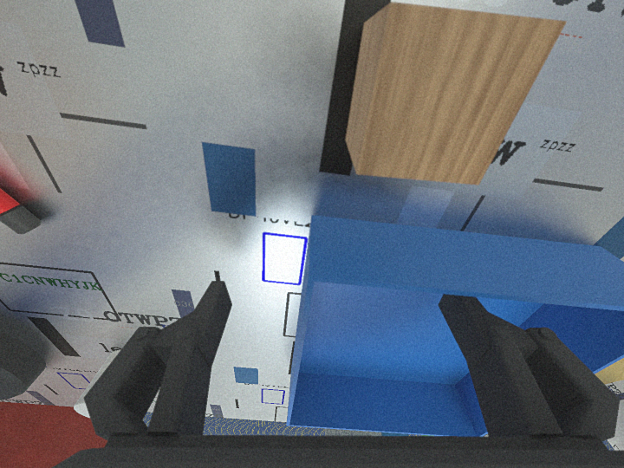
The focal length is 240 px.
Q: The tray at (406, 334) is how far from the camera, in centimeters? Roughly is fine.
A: 15 cm from the camera.
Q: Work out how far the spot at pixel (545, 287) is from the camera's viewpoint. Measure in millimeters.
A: Looks like 85 mm.
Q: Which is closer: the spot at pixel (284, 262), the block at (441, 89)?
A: It's the block at (441, 89).
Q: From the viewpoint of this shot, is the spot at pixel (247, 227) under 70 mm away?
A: No
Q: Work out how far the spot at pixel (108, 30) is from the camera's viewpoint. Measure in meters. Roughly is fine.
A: 0.07 m, roughly.
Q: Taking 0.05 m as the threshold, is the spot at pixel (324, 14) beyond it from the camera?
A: Yes
